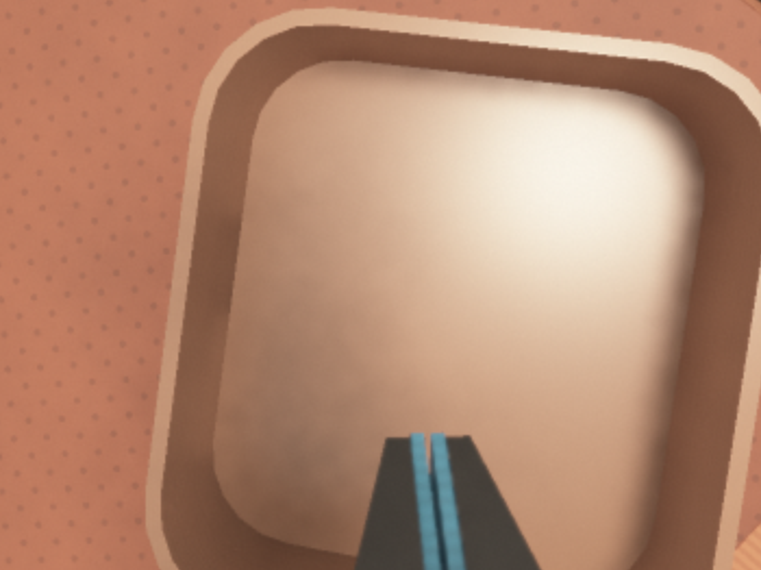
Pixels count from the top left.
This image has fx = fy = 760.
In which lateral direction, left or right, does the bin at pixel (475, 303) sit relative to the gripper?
Right
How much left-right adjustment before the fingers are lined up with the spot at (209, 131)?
Left: 6.4 centimeters
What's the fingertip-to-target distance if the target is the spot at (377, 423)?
22.5 centimeters
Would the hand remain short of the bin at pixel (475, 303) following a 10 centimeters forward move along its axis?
Yes
